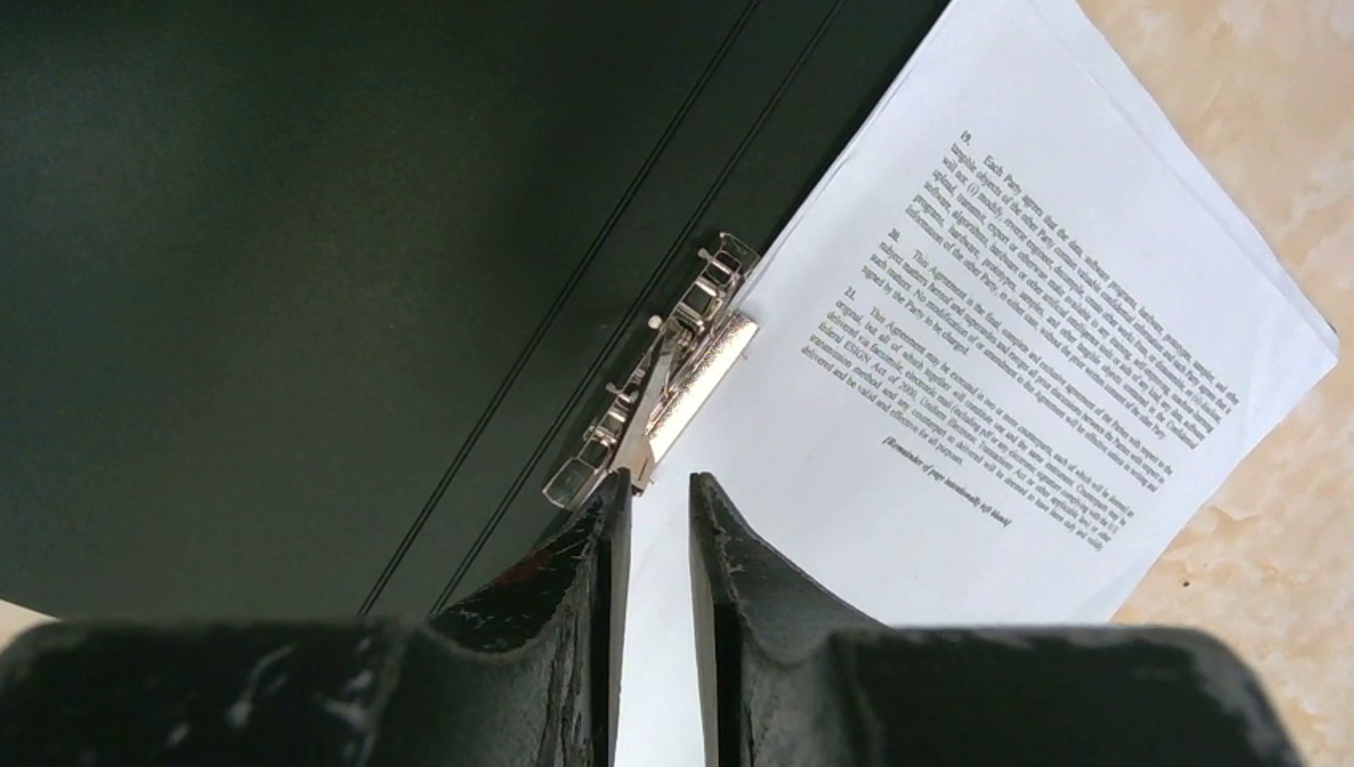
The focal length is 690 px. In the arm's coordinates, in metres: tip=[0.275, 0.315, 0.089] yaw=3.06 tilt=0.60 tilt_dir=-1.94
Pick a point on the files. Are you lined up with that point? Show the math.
Files: pixel (1021, 352)
Going straight down, the gripper lands at: (620, 390)
Offset right in the image ≈ 0.139 m
Offset up in the image ≈ 0.006 m
Image right, in the arm's axes = (cos(yaw), sin(yaw)) = (cos(3.06), sin(3.06)) = (-0.997, 0.082)
Image up, in the arm's axes = (-sin(yaw), cos(yaw)) = (-0.082, -0.997)
Move = offset right × image right + offset up × image up = 0.139 × (-0.997, 0.082) + 0.006 × (-0.082, -0.997) = (-0.139, 0.005) m
Target = tip + move = (0.275, 0.315) + (-0.139, 0.005) = (0.136, 0.320) m
Distance to move = √((-0.139)² + 0.005²) = 0.139 m
Lined up (within 0.02 m)? 0.139 ≥ 0.02, so no
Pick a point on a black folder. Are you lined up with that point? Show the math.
Black folder: pixel (320, 240)
Going straight down, the gripper lands at: (620, 390)
Offset right in the image ≈ -0.080 m
Offset up in the image ≈ 0.047 m
Image right, in the arm's axes = (cos(yaw), sin(yaw)) = (cos(3.06), sin(3.06)) = (-0.997, 0.082)
Image up, in the arm's axes = (-sin(yaw), cos(yaw)) = (-0.082, -0.997)
Move = offset right × image right + offset up × image up = -0.080 × (-0.997, 0.082) + 0.047 × (-0.082, -0.997) = (0.076, -0.053) m
Target = tip + move = (0.275, 0.315) + (0.076, -0.053) = (0.351, 0.262) m
Distance to move = √(0.076² + (-0.053)²) = 0.093 m
Lined up (within 0.02 m)? 0.093 ≥ 0.02, so no
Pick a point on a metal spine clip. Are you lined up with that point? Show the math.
Metal spine clip: pixel (663, 377)
Going straight down, the gripper lands at: (620, 390)
Offset right in the image ≈ 0.013 m
Offset up in the image ≈ 0.004 m
Image right, in the arm's axes = (cos(yaw), sin(yaw)) = (cos(3.06), sin(3.06)) = (-0.997, 0.082)
Image up, in the arm's axes = (-sin(yaw), cos(yaw)) = (-0.082, -0.997)
Move = offset right × image right + offset up × image up = 0.013 × (-0.997, 0.082) + 0.004 × (-0.082, -0.997) = (-0.013, -0.003) m
Target = tip + move = (0.275, 0.315) + (-0.013, -0.003) = (0.262, 0.312) m
Distance to move = √((-0.013)² + (-0.003)²) = 0.013 m
Lined up (within 0.02 m)? 0.013 < 0.02, so yes
